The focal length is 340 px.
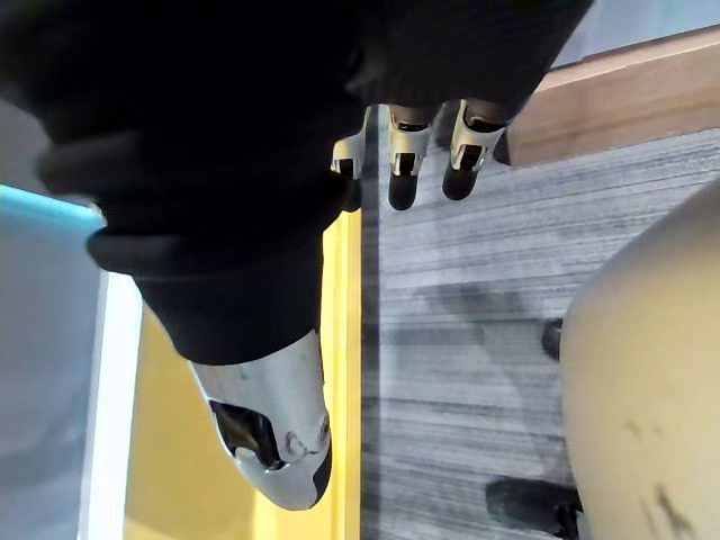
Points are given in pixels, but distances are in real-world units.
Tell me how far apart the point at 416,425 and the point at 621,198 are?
0.495 metres

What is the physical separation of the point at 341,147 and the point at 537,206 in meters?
0.525

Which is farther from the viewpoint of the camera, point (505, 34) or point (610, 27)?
point (610, 27)

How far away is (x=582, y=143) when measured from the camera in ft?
1.663

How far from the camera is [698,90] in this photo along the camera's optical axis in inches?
15.36

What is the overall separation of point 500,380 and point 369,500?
1.061 ft

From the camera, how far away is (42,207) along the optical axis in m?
0.764

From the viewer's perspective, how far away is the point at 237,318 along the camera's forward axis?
0.084 meters

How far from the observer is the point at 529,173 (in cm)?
59.2

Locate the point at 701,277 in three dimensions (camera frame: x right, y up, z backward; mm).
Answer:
(89, 1, -87)

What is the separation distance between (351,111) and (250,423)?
90 mm

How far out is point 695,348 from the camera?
82 mm

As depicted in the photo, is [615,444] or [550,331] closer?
[615,444]

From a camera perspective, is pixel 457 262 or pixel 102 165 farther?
pixel 457 262

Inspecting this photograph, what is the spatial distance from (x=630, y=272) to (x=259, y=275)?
0.118m

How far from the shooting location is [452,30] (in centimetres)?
7.2

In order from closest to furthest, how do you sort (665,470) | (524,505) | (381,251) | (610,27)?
1. (665,470)
2. (610,27)
3. (524,505)
4. (381,251)

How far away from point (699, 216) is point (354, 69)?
106 mm

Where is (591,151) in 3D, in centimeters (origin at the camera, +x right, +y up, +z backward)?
(36.9, 20.0, -52.9)

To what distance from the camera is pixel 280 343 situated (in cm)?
9.2

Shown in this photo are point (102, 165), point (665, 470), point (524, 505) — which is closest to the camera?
point (102, 165)

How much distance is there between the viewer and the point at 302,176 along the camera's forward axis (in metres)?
0.066

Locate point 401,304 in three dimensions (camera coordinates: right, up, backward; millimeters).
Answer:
(96, -44, -660)
